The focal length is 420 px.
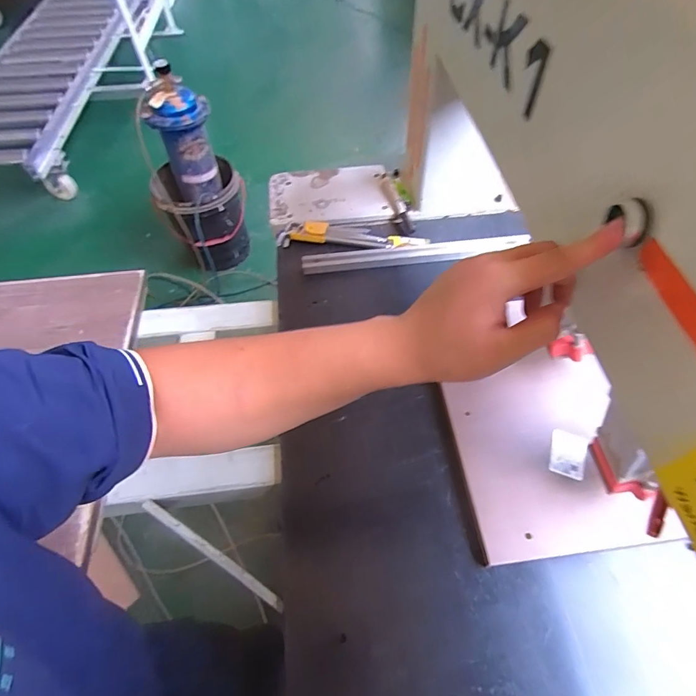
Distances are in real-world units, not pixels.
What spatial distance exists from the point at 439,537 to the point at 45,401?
0.446 metres

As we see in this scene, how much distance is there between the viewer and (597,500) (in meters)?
0.517

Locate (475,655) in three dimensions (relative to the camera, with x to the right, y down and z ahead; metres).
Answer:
(0.138, 0.333, 0.452)

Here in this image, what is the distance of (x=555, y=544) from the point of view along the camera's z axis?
493mm

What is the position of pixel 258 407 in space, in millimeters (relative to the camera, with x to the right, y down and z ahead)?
(-69, 46, 329)

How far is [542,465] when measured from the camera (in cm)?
54.8

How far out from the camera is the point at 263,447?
623 millimetres

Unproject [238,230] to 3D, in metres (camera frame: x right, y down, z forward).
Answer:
(-0.450, -0.484, 1.771)

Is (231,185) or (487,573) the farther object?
(231,185)

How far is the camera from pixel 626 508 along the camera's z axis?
507 millimetres

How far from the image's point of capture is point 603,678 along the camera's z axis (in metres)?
0.456

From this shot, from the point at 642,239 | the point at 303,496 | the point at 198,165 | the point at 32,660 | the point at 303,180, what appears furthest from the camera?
the point at 198,165

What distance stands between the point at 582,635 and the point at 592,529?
11.4cm

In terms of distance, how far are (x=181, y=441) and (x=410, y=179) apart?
2.471 feet

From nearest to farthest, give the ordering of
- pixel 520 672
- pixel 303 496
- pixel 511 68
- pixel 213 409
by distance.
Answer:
pixel 213 409 → pixel 511 68 → pixel 520 672 → pixel 303 496

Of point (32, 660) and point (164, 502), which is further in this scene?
point (164, 502)

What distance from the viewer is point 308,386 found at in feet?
1.053

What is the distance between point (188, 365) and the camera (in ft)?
1.075

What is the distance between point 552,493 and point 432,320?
0.375 metres

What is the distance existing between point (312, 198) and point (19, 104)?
7.035 feet

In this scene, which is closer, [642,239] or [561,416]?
[642,239]

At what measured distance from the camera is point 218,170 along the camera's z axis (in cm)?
169.2

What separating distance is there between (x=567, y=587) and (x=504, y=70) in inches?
22.37
